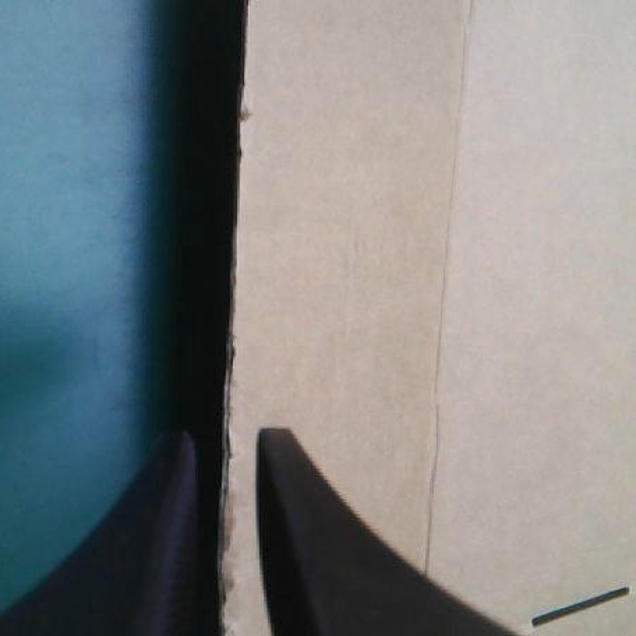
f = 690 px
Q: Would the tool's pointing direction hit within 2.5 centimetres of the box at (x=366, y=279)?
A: No.
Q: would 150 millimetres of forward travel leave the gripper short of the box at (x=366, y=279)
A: No.
